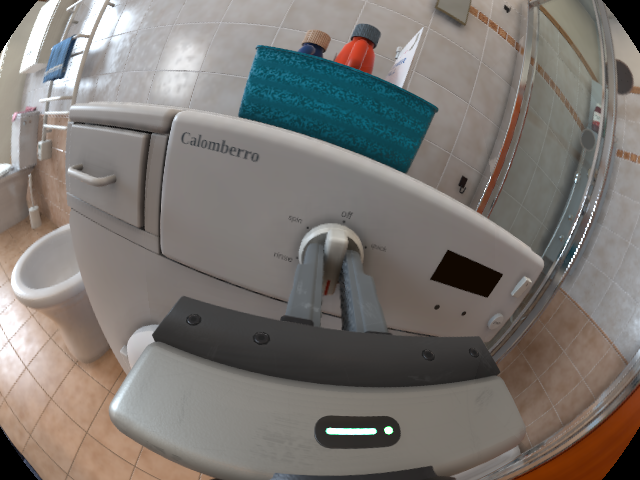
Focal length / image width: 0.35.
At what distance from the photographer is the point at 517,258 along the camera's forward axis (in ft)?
0.53

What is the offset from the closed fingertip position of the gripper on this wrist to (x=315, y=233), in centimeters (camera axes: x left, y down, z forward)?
(1.1, -1.8, -0.5)

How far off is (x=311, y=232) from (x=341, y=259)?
28 millimetres

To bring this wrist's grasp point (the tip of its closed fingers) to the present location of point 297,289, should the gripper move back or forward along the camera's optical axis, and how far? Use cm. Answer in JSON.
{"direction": "back", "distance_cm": 5.3}

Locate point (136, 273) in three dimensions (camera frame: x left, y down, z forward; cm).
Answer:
(20.3, 3.7, 18.6)

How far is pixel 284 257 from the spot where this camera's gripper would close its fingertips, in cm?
3.7

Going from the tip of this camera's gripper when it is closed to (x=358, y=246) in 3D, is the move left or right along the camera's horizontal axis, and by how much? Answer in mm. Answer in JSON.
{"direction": "right", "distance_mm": 18}

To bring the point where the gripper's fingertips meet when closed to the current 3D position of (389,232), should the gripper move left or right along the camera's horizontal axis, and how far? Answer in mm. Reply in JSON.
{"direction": "right", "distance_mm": 42}

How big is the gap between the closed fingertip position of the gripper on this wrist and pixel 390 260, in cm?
4.8

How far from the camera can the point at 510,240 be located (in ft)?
0.51

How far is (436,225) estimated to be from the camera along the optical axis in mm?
151

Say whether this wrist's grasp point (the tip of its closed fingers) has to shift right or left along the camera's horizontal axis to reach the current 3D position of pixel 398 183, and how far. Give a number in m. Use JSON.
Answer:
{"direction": "right", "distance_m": 0.045}

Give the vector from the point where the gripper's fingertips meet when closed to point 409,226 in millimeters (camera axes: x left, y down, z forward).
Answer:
(-57, -23, 0)

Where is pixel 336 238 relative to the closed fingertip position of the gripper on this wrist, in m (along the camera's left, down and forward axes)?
(-0.002, -0.014, -0.018)

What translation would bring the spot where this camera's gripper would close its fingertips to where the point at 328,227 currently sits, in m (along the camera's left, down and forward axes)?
(0.002, -0.022, -0.006)

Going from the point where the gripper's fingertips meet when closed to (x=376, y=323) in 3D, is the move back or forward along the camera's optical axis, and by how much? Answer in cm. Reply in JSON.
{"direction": "back", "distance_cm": 6.6}

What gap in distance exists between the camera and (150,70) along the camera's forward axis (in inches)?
19.45

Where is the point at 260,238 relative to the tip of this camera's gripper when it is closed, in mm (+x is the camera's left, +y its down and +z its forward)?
(52, -15, 8)

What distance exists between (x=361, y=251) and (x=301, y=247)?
0.04m

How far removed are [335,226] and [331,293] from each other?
4.5 centimetres
